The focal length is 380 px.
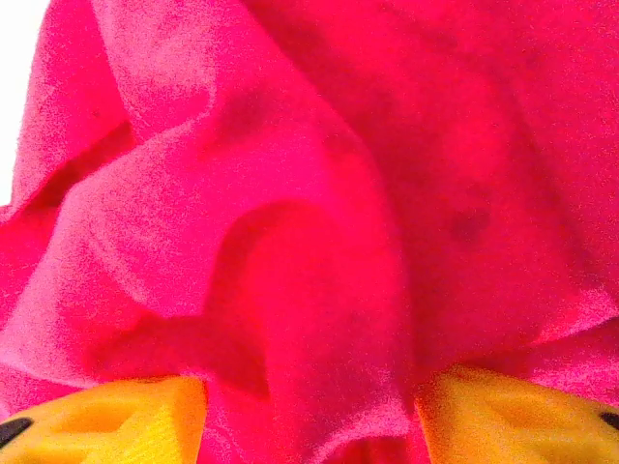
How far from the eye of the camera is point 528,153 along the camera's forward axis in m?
0.074

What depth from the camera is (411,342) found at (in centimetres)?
7.8

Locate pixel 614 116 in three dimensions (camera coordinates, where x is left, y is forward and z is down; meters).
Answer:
(-0.055, 0.067, -0.021)

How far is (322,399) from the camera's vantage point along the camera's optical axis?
0.251ft

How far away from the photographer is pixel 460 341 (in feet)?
0.256

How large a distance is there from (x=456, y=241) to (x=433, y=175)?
0.55 inches

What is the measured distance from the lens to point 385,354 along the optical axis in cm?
7.6

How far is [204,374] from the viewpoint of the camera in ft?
0.269

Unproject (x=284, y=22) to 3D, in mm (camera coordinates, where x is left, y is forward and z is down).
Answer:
(4, 73, -41)

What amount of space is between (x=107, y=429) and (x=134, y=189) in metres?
0.047

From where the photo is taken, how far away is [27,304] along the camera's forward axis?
0.081m

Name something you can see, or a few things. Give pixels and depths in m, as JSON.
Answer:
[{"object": "t-shirt", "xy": [320, 193], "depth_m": 0.073}]

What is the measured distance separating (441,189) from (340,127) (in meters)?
0.024

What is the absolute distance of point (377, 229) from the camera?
0.242ft

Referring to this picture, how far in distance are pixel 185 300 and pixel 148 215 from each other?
1.9 centimetres
